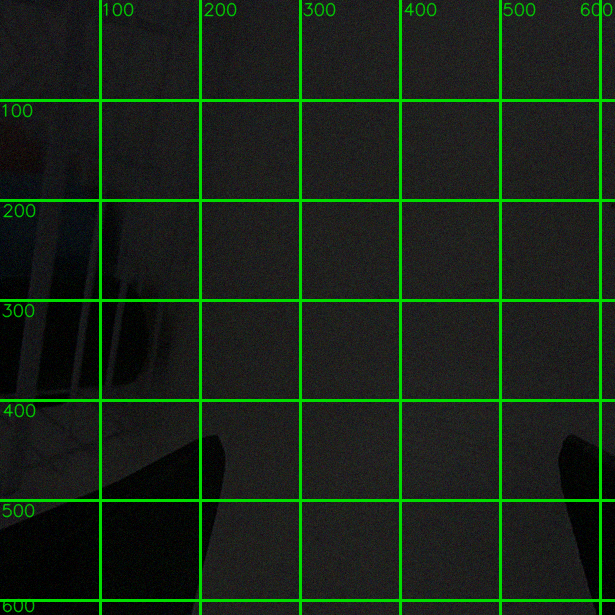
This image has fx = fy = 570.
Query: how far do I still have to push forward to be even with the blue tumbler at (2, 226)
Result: 229 mm along the approach axis.
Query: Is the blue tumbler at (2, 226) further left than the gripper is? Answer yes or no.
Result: Yes
